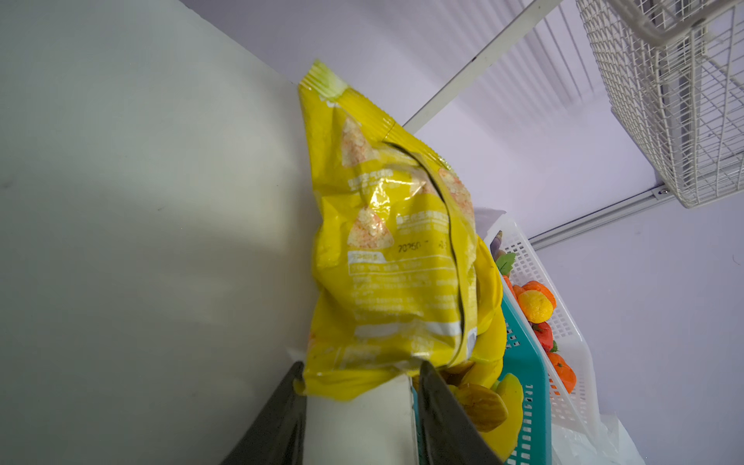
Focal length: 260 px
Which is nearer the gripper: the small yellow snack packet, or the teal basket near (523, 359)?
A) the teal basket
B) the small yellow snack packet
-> B) the small yellow snack packet
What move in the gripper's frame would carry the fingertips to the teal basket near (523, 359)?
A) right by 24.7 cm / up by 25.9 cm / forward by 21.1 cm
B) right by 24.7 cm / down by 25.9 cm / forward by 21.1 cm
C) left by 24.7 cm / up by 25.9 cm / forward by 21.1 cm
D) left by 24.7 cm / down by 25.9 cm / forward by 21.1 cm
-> B) right by 24.7 cm / down by 25.9 cm / forward by 21.1 cm
